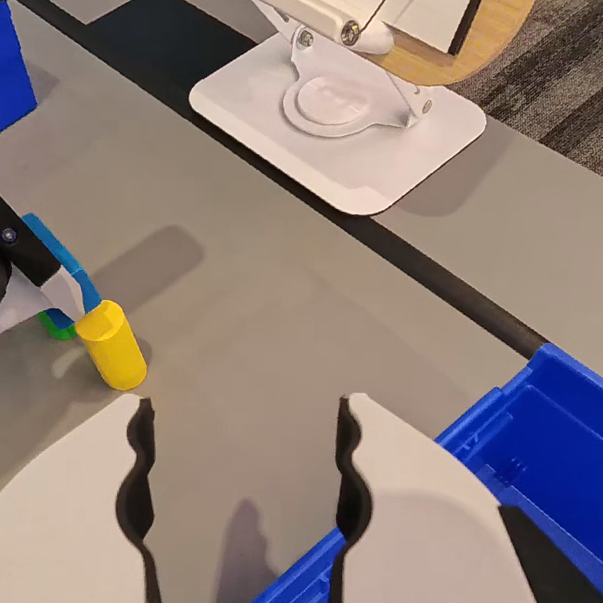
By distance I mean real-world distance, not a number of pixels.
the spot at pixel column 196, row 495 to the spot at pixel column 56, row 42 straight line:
51 centimeters.
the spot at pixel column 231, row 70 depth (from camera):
58 centimeters.
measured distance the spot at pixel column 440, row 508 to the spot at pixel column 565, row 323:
35 centimeters.
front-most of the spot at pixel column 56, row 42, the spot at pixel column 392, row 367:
The spot at pixel column 392, row 367.
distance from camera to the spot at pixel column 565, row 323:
41 centimeters.
